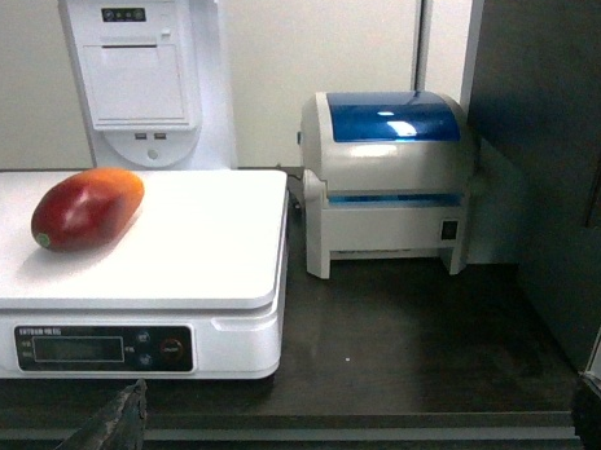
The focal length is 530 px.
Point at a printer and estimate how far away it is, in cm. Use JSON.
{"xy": [387, 175], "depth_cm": 50.2}
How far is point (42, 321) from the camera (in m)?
0.37
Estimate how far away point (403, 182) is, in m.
0.51
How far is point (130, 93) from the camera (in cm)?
60.6
